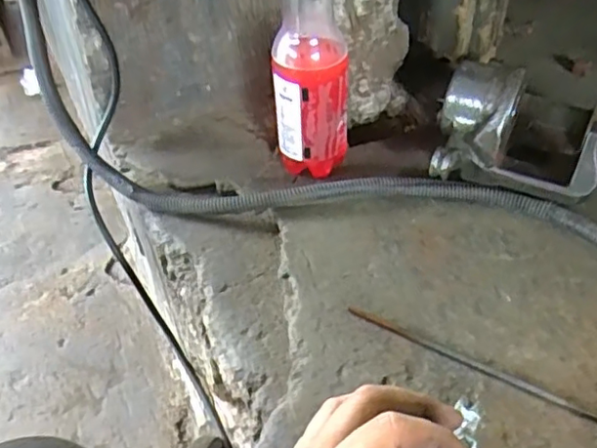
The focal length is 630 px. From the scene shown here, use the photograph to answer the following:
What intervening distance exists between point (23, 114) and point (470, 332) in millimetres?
908

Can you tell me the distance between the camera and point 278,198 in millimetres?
492

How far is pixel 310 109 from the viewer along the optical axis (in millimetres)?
463

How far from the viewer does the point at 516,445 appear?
1.129 feet

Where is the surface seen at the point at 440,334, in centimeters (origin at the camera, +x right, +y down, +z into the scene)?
(9.1, 7.1, 40.3)

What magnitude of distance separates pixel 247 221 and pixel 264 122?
0.124 m

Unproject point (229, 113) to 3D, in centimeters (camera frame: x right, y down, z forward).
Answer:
(-6.5, -10.3, 58.5)

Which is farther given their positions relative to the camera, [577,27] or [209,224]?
[577,27]

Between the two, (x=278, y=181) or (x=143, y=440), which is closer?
(x=278, y=181)

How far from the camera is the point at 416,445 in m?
0.250

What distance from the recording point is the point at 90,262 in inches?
30.48

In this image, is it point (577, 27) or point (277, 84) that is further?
point (577, 27)

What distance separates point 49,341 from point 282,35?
1.445 feet

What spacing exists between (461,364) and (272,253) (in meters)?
0.166

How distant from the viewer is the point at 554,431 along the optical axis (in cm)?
35.0

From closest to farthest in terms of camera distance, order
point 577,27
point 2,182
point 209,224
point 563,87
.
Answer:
1. point 209,224
2. point 563,87
3. point 577,27
4. point 2,182

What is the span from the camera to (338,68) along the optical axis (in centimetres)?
45.5

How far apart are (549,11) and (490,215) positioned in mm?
396

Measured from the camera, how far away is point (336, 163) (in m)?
0.525

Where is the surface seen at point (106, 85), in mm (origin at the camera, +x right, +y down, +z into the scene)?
(-163, -118, 533)

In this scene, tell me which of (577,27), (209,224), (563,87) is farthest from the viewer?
(577,27)

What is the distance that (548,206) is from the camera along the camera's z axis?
47.2 centimetres

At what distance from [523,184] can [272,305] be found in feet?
0.696
